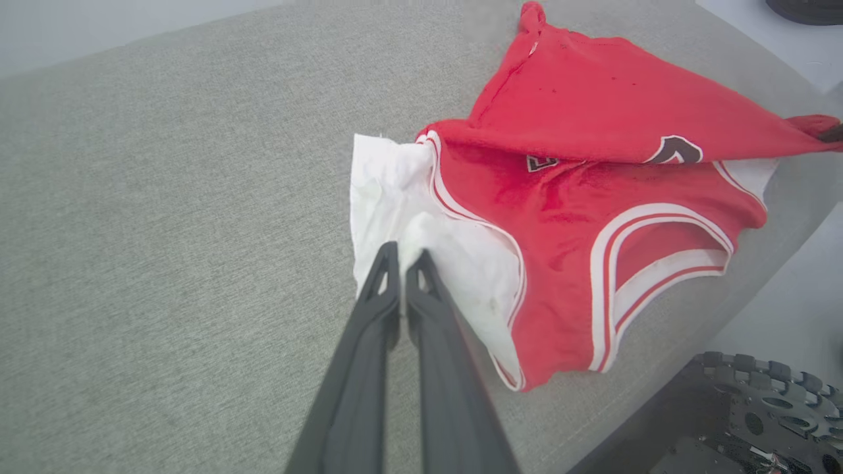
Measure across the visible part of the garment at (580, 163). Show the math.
True span ≈ 22.6 cm
Edges: (492, 77), (696, 276)
Span in the image = √((696 - 492)² + (276 - 77)²) = 285 px
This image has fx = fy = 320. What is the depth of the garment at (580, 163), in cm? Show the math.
Depth = focal length × true span / span in the image = 320 × 22.6 / 285 = 25.4 cm
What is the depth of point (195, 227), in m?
0.202
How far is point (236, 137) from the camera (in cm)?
23.9
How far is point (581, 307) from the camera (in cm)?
19.3
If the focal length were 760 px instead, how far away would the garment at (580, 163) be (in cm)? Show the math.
Depth = focal length × true span / span in the image = 760 × 22.6 / 285 = 60.3 cm
